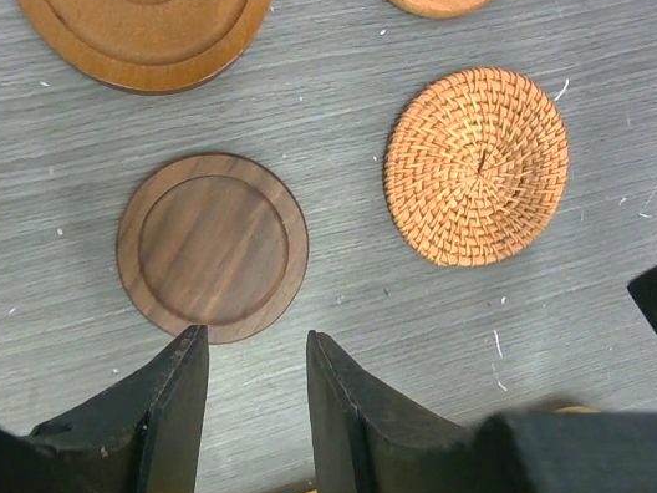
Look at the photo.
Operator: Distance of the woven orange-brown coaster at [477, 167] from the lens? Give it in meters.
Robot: Roughly 0.243 meters.
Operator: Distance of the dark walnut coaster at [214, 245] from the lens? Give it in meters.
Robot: Roughly 0.227 meters.
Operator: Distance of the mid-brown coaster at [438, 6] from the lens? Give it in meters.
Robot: Roughly 0.223 meters.
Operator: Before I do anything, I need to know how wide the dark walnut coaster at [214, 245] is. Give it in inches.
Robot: Around 3.5 inches, I'd say.
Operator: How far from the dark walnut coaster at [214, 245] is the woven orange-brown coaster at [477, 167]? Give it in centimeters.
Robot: That's roughly 13.7 centimeters.
